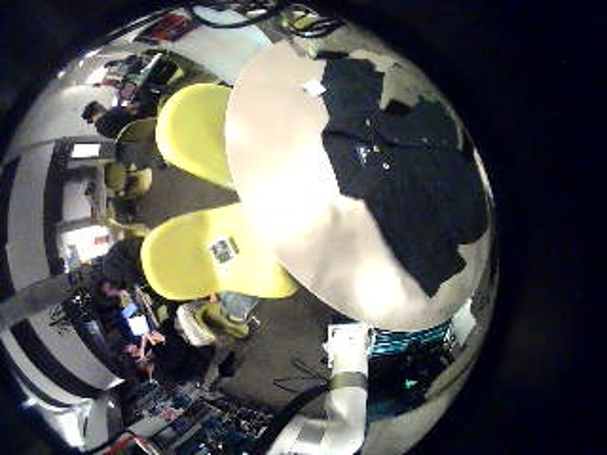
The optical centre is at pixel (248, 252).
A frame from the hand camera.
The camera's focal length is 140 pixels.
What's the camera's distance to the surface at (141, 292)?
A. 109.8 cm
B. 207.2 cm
A
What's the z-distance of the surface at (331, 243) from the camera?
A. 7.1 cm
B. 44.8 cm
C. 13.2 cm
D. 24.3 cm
D
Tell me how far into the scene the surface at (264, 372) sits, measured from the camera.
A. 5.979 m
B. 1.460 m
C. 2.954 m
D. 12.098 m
B
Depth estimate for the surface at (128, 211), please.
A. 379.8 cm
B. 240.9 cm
B
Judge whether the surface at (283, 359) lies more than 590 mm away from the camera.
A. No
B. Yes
B
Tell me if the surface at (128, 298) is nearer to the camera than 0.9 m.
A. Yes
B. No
B
